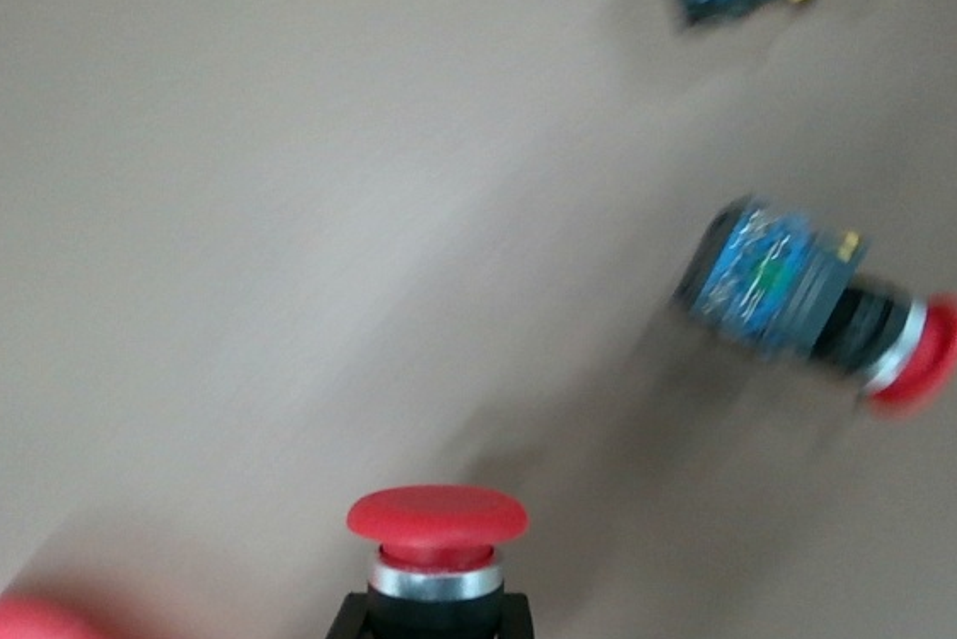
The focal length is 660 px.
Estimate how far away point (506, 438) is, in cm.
22.7
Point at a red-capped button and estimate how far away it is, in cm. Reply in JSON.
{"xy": [426, 527], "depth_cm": 13.0}
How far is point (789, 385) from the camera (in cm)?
22.6
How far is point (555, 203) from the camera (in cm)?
21.8
